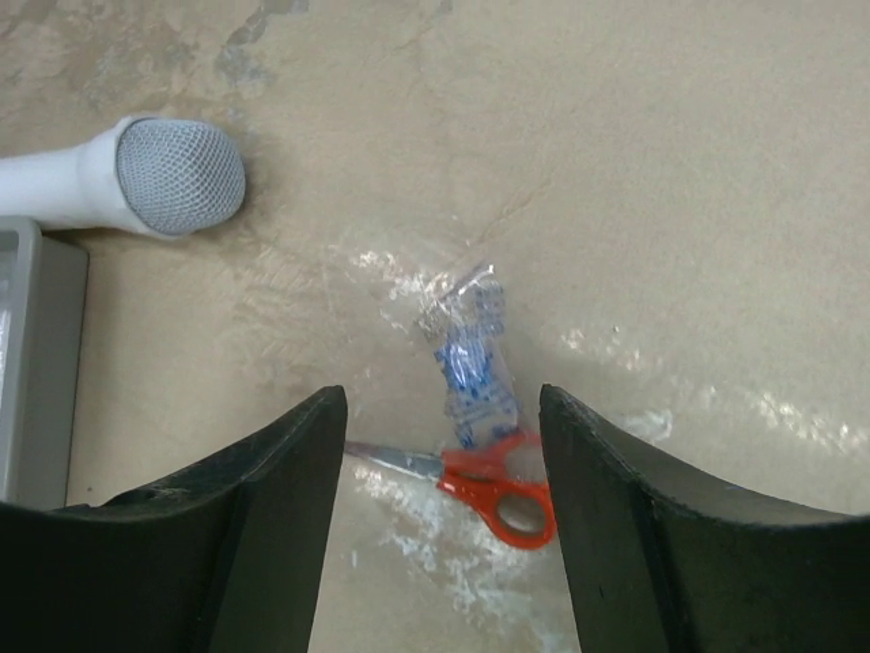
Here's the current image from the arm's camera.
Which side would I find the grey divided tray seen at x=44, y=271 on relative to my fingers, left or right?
Left!

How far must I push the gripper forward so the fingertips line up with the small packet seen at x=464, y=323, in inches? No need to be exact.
Looks like 2 in.

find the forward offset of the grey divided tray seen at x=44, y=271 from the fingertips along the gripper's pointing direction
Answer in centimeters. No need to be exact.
Something like 8 cm.

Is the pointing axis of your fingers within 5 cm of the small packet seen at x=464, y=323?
Yep.

